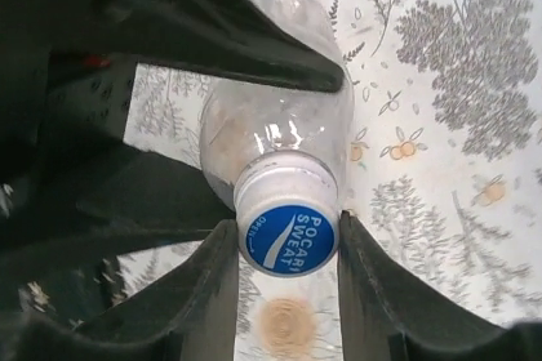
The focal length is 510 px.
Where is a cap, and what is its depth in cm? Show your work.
Pixel: (288, 212)
Endpoints: (287, 151), (287, 276)
Apparent size = 276 - 151 = 125 px
Physical size ≈ 3.6 cm
Distance from the camera = focal length × physical size / apparent size = 510 × 3.6 / 125 = 14.7 cm
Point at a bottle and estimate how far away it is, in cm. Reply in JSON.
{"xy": [274, 145], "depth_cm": 16.1}
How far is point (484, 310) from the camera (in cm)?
31.0
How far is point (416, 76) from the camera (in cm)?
34.3
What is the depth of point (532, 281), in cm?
30.5
